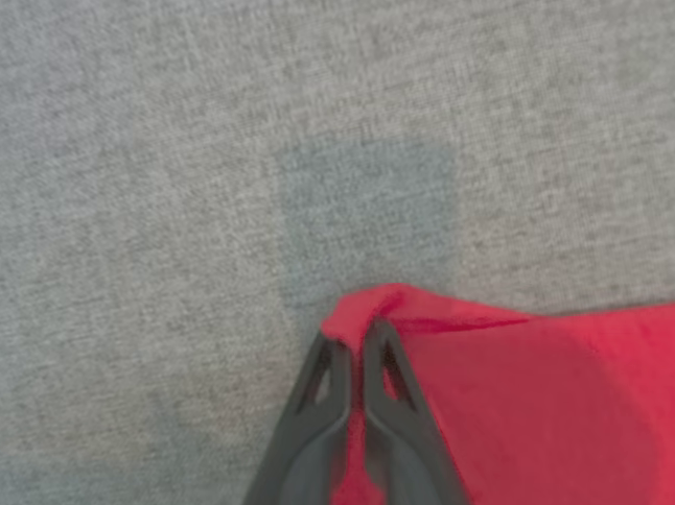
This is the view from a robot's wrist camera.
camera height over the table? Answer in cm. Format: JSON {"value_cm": 10.0}
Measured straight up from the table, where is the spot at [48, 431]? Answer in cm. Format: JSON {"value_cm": 0.0}
